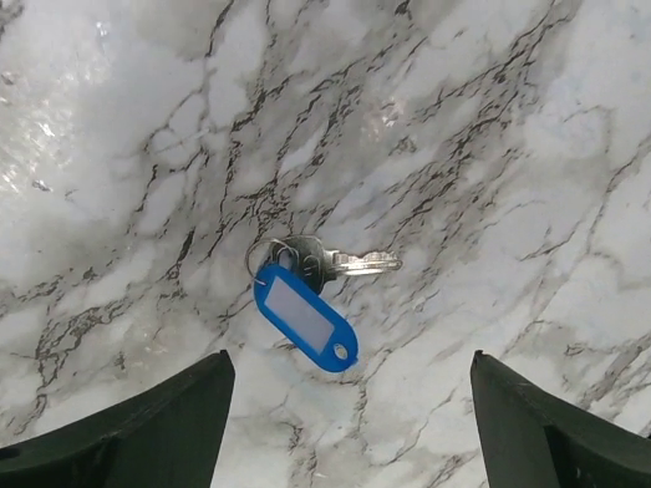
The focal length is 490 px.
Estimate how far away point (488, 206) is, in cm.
20.1
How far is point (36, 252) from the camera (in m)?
0.155
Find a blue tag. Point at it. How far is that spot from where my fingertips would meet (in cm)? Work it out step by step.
Where the fingertips would meet: pixel (350, 366), depth ≈ 14.9 cm
Blue tag: pixel (298, 311), depth ≈ 17.4 cm
Ahead = object depth - fingertip depth = 17.4 - 14.9 = 2.5 cm
Right of the fingertips ≈ -2.0 cm
Down from the fingertips ≈ -1.6 cm
Distance = √(ahead² + right² + down²) = √(2.5² + (-2.0)² + (-1.6)²) = 3.6 cm
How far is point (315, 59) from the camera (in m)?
0.154
